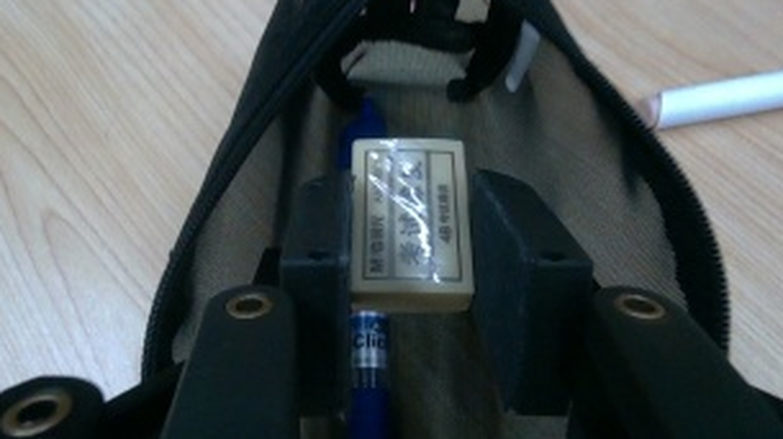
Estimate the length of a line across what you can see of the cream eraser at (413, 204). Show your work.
Actual span ≈ 3.2 cm
Edges: (413, 139), (413, 311)
Span in the image = 311 - 139 = 172 px
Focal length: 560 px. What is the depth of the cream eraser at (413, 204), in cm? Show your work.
Distance = focal length · actual span / span in the image = 560 · 3.2 / 172 = 10.4 cm
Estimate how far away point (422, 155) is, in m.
0.10
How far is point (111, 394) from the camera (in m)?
0.16
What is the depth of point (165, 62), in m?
0.21
